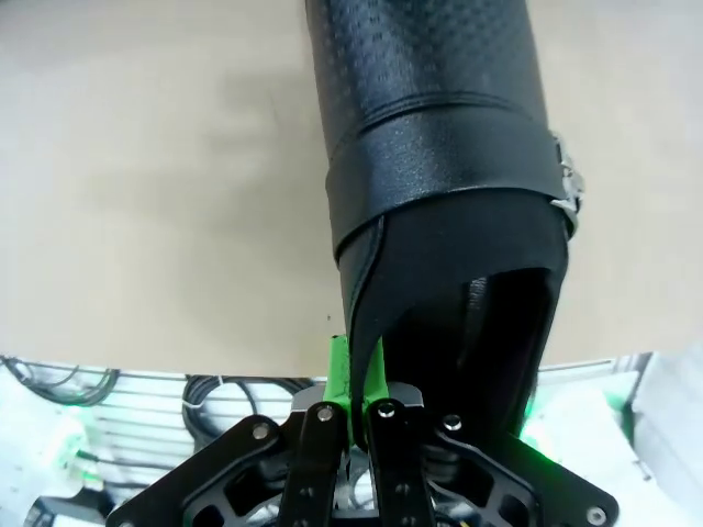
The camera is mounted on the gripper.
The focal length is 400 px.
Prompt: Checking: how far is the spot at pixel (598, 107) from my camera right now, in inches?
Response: Maybe 8.6 inches.

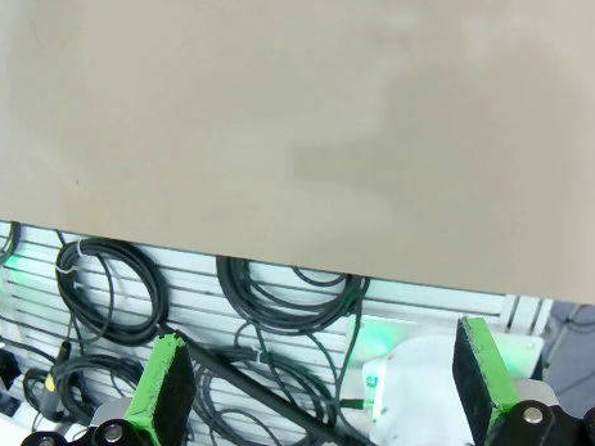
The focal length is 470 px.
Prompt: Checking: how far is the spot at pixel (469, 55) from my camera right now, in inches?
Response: Maybe 10.7 inches.

